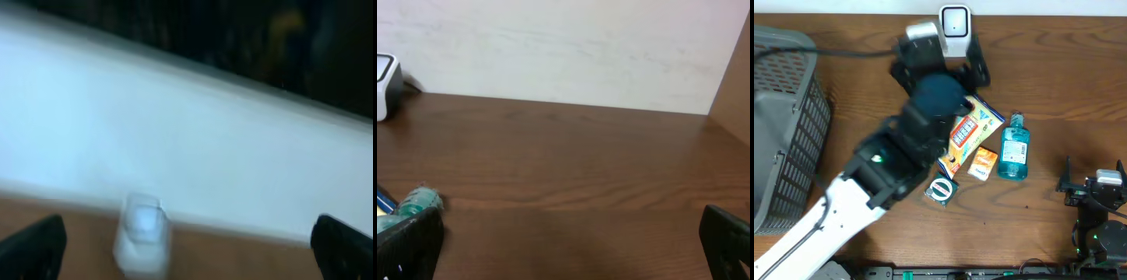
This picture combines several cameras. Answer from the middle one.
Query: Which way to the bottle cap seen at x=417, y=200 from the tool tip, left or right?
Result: Left
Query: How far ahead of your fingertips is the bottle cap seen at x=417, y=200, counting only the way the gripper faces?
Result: 0.129m
